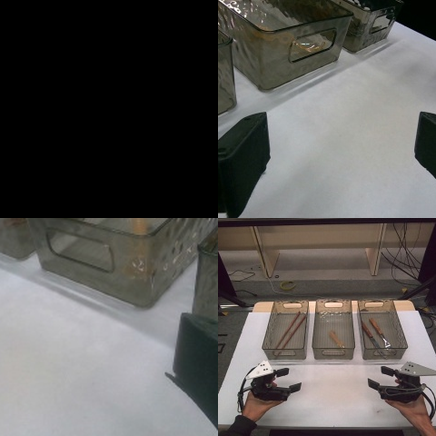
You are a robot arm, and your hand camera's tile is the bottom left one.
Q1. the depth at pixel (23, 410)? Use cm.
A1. 20.8 cm from the camera.

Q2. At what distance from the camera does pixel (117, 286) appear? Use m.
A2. Roughly 0.268 m from the viewpoint.

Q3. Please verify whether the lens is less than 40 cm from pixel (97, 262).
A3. yes

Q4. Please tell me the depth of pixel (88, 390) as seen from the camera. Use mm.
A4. Somewhere near 218 mm.

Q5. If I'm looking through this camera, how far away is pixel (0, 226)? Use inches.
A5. It's roughly 12.8 in from the lens.

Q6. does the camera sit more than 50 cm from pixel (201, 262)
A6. no

